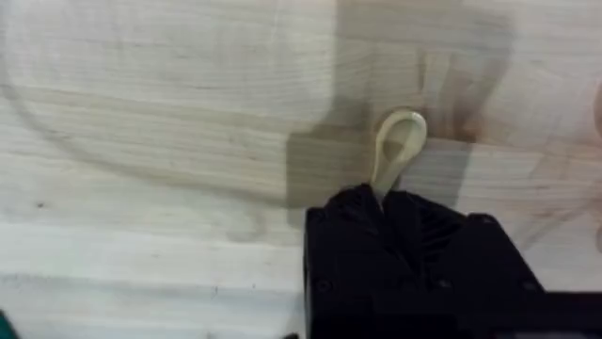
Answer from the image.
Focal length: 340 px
the wooden spoon depth estimate: 8.0 inches.
